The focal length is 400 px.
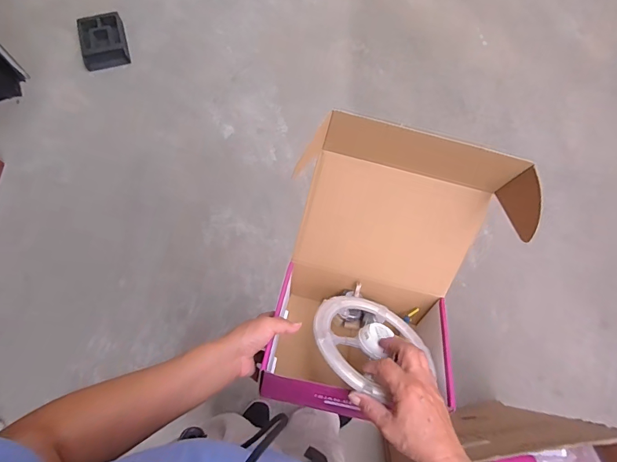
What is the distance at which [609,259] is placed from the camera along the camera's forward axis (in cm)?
149.0

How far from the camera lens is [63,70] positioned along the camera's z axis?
1506 millimetres

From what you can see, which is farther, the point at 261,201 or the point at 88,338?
the point at 261,201

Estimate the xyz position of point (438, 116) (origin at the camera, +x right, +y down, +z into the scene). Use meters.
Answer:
(0.532, -0.468, 1.638)

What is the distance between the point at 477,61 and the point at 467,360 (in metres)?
1.199

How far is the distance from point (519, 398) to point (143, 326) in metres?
1.239

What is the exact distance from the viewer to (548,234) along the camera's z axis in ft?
4.977

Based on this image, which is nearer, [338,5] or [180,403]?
[180,403]

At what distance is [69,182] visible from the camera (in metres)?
1.364

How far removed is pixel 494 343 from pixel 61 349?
1403mm

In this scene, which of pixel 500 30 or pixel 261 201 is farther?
pixel 500 30

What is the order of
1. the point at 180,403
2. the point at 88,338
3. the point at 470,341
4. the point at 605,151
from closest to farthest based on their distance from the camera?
the point at 180,403, the point at 88,338, the point at 470,341, the point at 605,151

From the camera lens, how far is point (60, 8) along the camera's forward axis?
153.5cm

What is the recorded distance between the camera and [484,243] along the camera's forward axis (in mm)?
1432

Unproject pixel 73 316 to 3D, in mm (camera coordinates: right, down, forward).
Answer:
(-731, 268, 1244)

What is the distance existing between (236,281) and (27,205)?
729 millimetres

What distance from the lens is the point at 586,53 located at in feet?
5.510

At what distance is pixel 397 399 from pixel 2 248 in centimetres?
134.1

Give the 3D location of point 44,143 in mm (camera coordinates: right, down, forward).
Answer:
(-939, -313, 1415)

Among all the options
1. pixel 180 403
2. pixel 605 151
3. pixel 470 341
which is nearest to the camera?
pixel 180 403

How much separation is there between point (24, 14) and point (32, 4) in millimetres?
56

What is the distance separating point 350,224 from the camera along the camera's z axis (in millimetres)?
590

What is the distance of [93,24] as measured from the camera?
1546 mm
